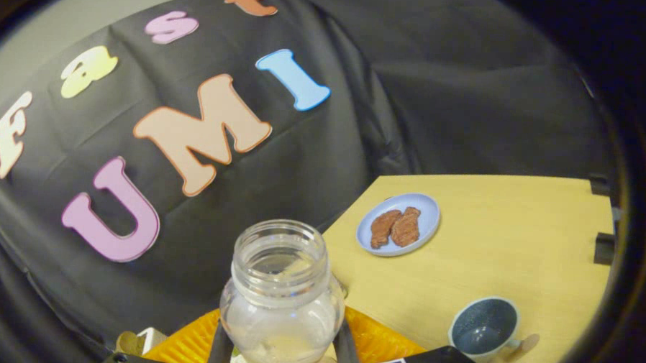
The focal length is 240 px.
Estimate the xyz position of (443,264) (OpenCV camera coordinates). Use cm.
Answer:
(21.6, 15.3, 34.8)

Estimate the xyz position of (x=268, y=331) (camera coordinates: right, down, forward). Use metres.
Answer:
(-0.021, 0.073, 0.080)

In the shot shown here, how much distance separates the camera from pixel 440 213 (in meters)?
0.487

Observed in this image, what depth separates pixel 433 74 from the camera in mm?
761

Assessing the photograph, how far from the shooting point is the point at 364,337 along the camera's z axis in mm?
91

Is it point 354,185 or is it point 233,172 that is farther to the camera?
point 354,185

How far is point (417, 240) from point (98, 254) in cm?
82.8

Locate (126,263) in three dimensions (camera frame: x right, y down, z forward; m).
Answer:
(-0.555, 0.248, 0.460)

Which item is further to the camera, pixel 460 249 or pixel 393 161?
pixel 393 161

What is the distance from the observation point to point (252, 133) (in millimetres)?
702

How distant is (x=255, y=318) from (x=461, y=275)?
356 mm

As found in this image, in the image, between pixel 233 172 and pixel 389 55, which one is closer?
pixel 233 172

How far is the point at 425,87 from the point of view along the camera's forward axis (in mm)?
824

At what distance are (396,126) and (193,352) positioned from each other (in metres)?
1.053

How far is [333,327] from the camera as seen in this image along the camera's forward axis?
9.0 centimetres

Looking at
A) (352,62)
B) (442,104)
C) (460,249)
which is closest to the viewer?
(460,249)

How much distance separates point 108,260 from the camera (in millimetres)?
429

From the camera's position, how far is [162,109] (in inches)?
22.07

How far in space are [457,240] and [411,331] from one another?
21.4 centimetres

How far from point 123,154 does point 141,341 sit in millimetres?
569

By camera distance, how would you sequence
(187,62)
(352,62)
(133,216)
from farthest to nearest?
1. (352,62)
2. (187,62)
3. (133,216)

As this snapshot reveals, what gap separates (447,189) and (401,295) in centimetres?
35.9

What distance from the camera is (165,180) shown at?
0.555 meters
